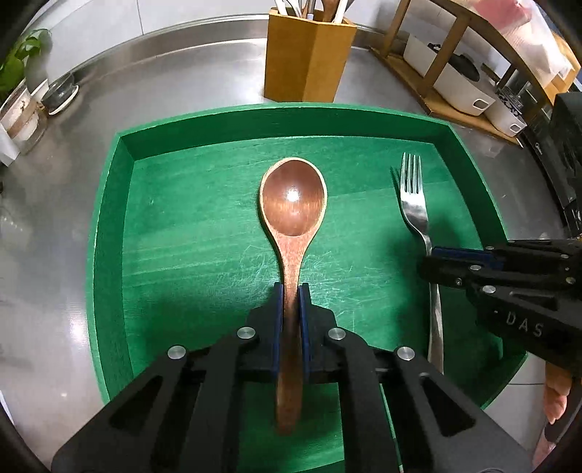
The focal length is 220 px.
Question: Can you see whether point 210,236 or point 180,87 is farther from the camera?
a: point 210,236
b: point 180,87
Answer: b

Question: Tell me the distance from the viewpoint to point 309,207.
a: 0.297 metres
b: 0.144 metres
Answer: b

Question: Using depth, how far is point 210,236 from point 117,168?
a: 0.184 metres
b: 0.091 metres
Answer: b

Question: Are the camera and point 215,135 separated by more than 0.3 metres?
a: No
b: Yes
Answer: a

